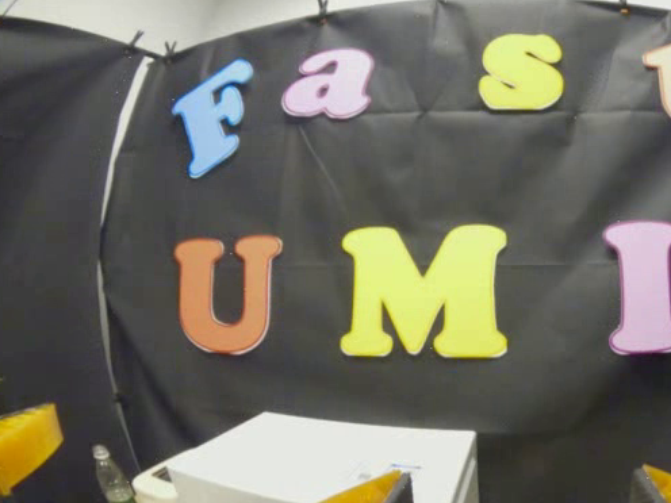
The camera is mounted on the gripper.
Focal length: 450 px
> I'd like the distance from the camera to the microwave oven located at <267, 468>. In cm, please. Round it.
approx. 55 cm
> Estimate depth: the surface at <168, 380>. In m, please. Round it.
approx. 1.09 m
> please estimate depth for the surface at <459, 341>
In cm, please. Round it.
approx. 86 cm
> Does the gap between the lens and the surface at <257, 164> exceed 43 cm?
yes
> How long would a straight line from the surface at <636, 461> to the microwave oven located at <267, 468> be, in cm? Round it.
approx. 74 cm
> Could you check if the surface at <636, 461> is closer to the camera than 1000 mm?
yes
